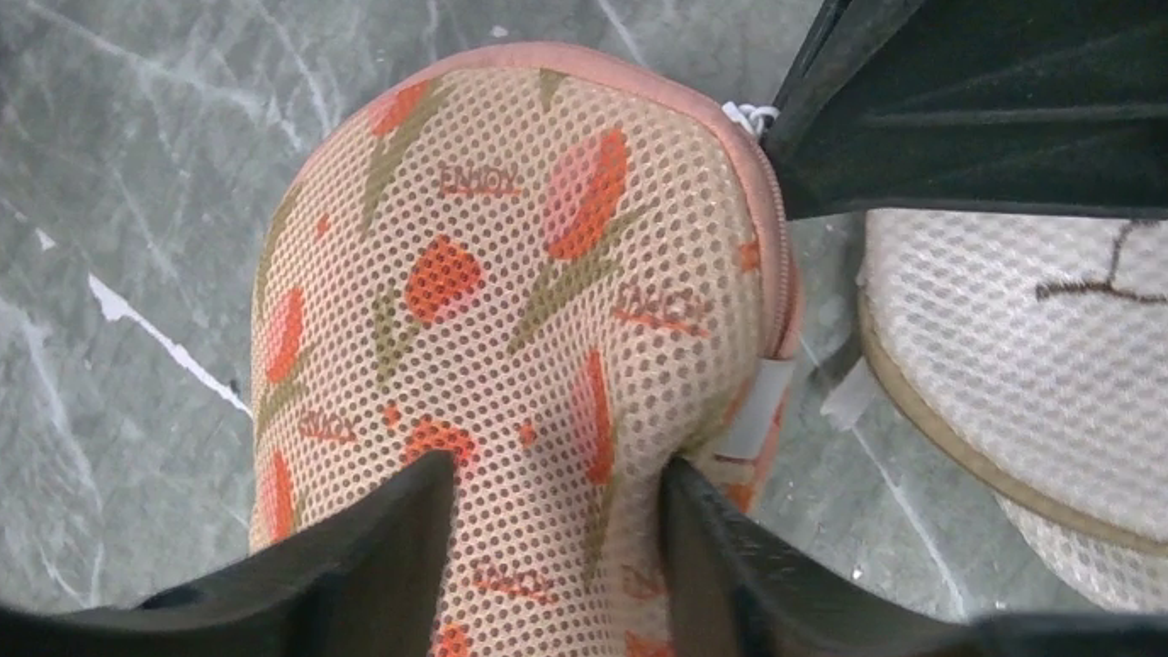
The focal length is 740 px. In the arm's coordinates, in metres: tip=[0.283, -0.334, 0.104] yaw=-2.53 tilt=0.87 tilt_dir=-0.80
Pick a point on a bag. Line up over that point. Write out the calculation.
Bag: pixel (527, 284)
Where the gripper would land: (557, 467)
Offset right in the picture ≈ -0.006 m
Offset up in the picture ≈ 0.037 m
Picture right, in the arm's axes = (cos(yaw), sin(yaw)) = (cos(-2.53), sin(-2.53)) = (-0.819, -0.574)
Picture up, in the arm's axes = (-sin(yaw), cos(yaw)) = (0.574, -0.819)
Move = offset right × picture right + offset up × picture up = -0.006 × (-0.819, -0.574) + 0.037 × (0.574, -0.819) = (0.026, -0.027) m
Goal = tip + move = (0.283, -0.334) + (0.026, -0.027) = (0.309, -0.361) m
Length of the move = √(0.026² + (-0.027)²) = 0.037 m
Lined up before moving (within 0.02 m)? 0.037 ≥ 0.02, so no
